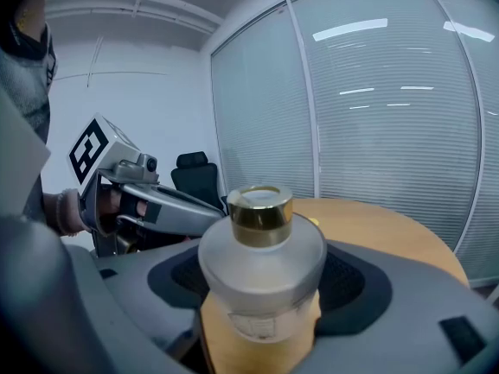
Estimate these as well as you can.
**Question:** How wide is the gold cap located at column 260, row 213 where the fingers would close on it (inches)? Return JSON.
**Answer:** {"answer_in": 1.3}

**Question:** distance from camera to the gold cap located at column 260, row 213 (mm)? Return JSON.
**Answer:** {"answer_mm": 60}

